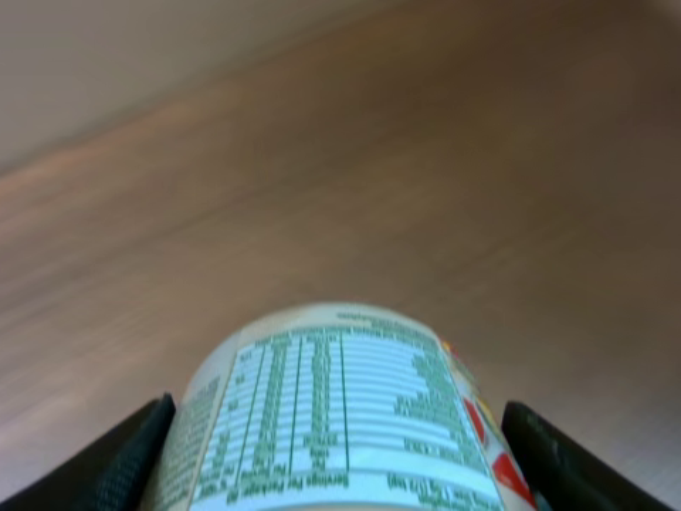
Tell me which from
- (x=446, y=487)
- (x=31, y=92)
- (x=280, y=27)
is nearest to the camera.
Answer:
(x=446, y=487)

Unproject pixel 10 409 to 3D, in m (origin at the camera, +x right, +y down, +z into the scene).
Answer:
(-0.199, 0.093, 0.275)

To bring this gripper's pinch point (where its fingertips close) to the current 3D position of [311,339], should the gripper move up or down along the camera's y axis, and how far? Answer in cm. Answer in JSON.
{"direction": "up", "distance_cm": 1.9}

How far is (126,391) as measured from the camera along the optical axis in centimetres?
28.5

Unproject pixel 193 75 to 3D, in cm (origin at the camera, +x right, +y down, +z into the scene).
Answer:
(-11.9, -14.6, 37.2)

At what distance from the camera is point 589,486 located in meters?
0.062

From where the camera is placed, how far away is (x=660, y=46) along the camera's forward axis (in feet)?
1.441

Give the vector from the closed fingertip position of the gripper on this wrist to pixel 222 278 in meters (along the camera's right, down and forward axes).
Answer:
(-0.081, -0.018, 0.222)

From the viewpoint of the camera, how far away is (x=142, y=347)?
0.970ft

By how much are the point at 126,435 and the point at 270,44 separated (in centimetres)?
38.3

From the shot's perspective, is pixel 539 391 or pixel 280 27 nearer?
pixel 539 391

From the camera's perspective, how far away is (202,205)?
336mm

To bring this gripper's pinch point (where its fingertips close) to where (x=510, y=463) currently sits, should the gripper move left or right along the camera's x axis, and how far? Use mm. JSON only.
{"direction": "right", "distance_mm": 28}

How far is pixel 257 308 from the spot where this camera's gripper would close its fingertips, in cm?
22.3

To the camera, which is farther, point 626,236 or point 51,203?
point 626,236

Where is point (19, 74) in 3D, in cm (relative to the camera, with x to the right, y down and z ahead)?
(-20.2, -11.4, 28.6)

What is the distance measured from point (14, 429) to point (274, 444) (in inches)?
11.36

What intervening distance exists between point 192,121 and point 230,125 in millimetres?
30

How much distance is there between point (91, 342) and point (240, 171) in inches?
6.17

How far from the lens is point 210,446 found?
0.069 metres

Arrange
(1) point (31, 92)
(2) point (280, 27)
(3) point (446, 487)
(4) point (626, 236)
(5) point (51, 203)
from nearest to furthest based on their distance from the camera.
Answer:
1. (3) point (446, 487)
2. (1) point (31, 92)
3. (5) point (51, 203)
4. (4) point (626, 236)
5. (2) point (280, 27)

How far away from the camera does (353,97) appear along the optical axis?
38.5 cm

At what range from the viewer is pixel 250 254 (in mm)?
325

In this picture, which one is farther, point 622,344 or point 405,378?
point 622,344

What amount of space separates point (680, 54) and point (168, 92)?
47.5 centimetres

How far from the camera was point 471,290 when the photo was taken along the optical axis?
0.328 meters

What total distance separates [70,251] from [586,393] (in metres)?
0.363
